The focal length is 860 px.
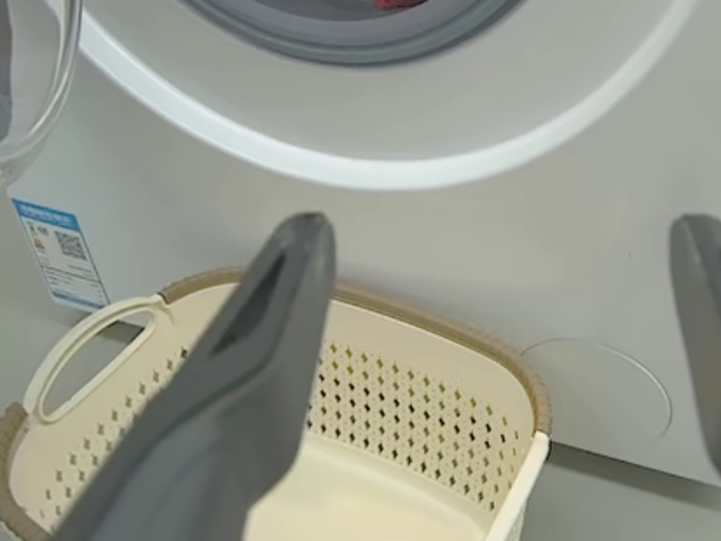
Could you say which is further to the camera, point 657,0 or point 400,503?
point 400,503

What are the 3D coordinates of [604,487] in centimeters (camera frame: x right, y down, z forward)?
(16.9, 14.9, 59.7)

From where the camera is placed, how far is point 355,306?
566 millimetres

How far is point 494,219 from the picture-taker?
19.42 inches

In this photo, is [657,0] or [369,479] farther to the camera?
[369,479]

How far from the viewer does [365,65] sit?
48.8 cm

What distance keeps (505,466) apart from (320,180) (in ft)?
0.70

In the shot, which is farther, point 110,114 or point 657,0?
point 110,114

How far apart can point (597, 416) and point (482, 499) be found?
0.10 m

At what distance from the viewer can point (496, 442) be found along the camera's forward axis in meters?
0.55

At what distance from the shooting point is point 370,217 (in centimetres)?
53.3

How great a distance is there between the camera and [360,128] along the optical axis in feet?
1.69

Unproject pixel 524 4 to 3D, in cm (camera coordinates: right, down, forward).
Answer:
(8.3, -13.5, 41.9)

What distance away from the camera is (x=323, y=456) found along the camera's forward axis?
0.64 meters

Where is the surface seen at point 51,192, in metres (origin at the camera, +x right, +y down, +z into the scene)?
(-0.224, -0.059, 0.658)

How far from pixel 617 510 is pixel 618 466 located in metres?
0.03

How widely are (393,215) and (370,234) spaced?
0.03 meters

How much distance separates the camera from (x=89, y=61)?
553 millimetres

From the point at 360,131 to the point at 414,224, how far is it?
65 mm

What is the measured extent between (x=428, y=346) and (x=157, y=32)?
0.26 m

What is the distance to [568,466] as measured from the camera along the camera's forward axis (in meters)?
0.61
